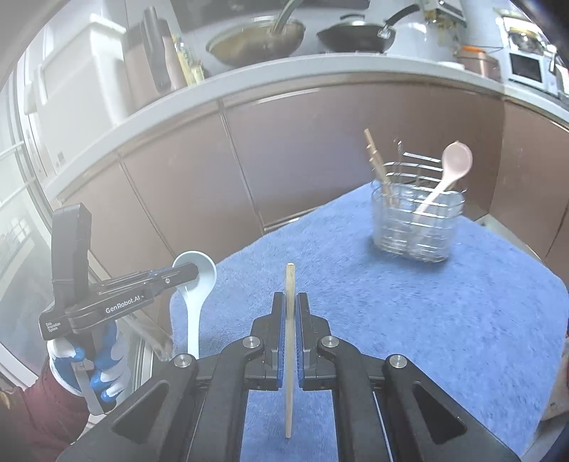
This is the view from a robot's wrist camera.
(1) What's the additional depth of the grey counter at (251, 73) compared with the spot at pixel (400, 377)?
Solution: 274 millimeters, approximately.
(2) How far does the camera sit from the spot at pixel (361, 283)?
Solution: Around 318 millimeters.
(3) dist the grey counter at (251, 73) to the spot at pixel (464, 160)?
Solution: I get 401 millimeters.
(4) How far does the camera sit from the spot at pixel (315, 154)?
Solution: I'd say 479 millimeters.
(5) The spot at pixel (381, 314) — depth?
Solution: Estimated at 269 millimeters.
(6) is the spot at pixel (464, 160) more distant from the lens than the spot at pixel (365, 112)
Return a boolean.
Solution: False
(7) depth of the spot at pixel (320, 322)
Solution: Estimated at 101 millimeters.
